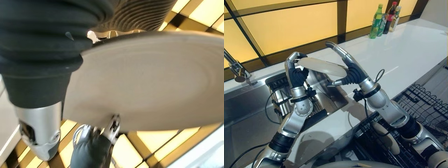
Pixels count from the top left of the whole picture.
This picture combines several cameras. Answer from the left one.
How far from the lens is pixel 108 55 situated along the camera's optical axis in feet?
0.296

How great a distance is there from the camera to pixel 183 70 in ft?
0.361

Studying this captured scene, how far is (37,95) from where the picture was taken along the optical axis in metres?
0.057

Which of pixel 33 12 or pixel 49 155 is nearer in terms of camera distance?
pixel 33 12

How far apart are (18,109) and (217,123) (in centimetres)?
25.2

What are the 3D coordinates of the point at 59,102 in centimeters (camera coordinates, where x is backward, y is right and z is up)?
(-6.8, -2.9, -0.8)

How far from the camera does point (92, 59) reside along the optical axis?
3.67 inches

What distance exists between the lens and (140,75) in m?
0.121

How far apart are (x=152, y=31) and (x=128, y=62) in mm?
31

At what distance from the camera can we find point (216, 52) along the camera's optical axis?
0.275 feet

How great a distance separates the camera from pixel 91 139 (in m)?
0.144

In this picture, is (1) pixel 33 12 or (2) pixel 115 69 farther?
(2) pixel 115 69

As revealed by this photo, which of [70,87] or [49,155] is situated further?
[70,87]

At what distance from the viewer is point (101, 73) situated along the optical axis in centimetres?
11.5

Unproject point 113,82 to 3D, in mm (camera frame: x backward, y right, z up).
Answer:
(-133, 8, 8)

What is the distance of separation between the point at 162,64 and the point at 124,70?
3.6 centimetres

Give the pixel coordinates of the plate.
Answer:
(147, 80)
